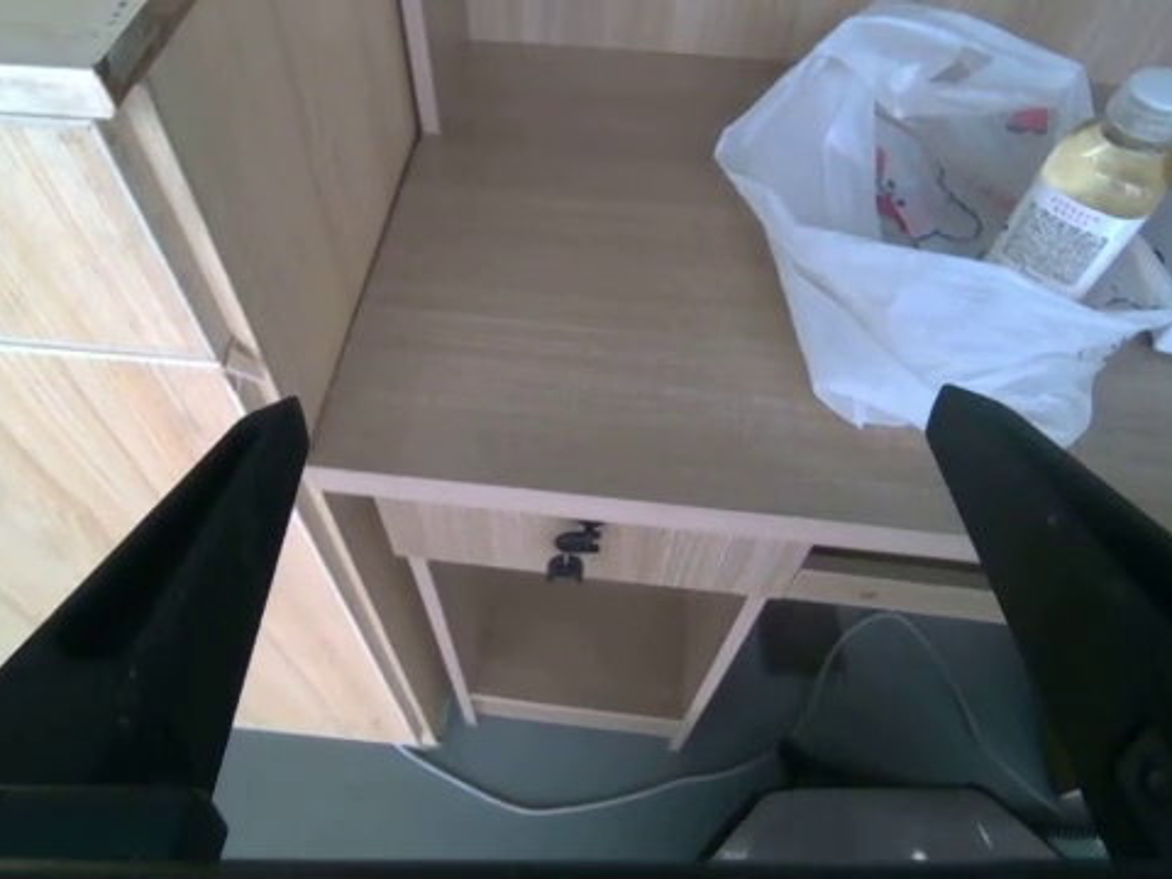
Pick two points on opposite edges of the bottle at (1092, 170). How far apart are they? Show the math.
Real size ≈ 5.9 cm
Edges: (1057, 144), (1151, 214)
Apparent size = √((1151 - 1057)² + (214 - 144)²) = 117 px
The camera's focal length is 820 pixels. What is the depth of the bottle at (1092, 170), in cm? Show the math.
Distance = focal length × real size / apparent size = 820 × 5.9 / 117 = 41.4 cm
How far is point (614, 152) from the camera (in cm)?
64.2
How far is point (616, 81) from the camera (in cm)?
69.4
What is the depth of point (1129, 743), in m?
0.08
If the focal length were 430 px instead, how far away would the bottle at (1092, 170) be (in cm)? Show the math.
Distance = focal length × real size / apparent size = 430 × 5.9 / 117 = 21.7 cm
